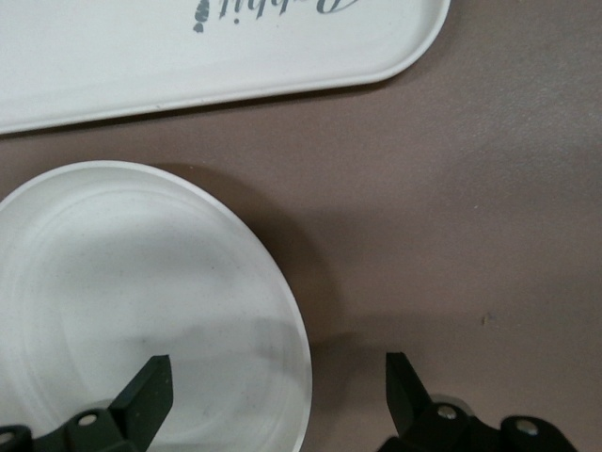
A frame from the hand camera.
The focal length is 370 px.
In the left-right direction, the plate at [128, 267] is displaced from the claw by 8.3 cm to the left.
In the gripper's forward direction, the gap from the tips to the plate at [128, 267] measures 3.6 cm.
In the wrist camera frame, the gripper points at the plate at [128, 267] by going up.
